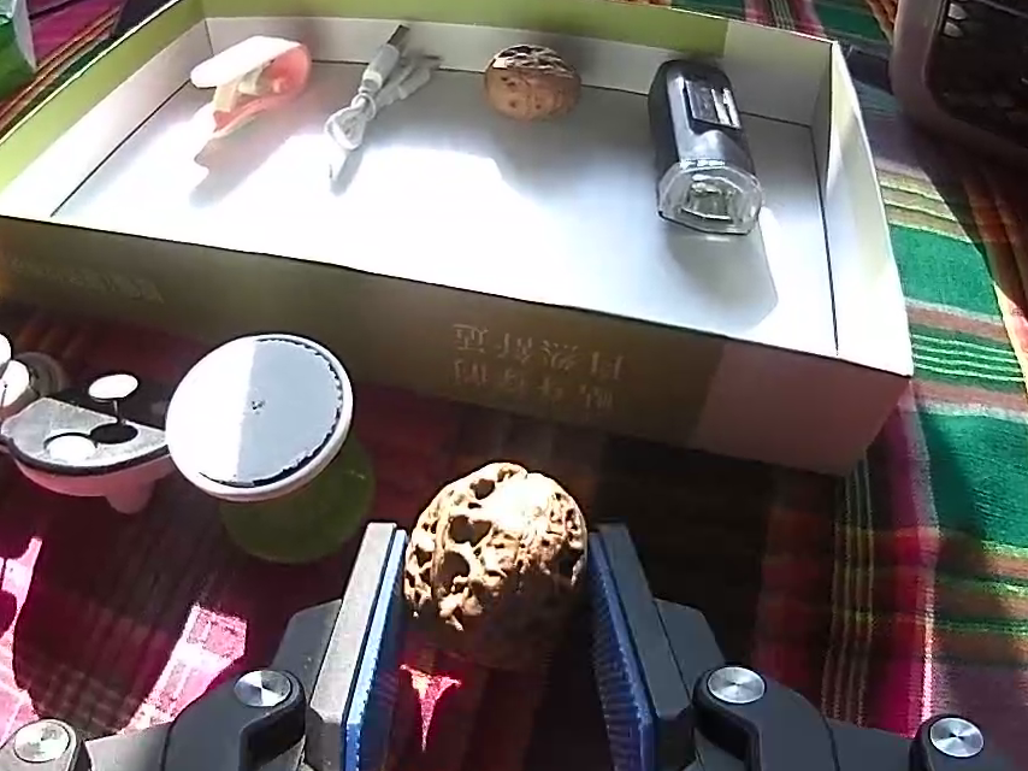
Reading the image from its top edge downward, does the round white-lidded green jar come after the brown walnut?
no

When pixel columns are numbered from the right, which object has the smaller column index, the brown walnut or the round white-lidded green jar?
the brown walnut

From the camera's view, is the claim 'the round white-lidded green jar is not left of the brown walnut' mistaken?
yes

